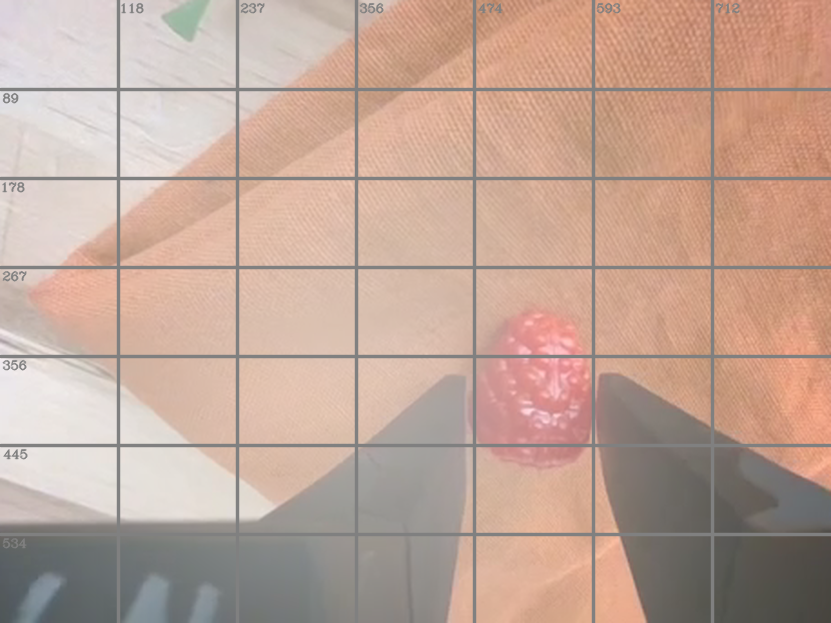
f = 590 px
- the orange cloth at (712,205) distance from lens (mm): 95
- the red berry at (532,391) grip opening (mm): 20
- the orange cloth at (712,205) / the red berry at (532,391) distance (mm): 42
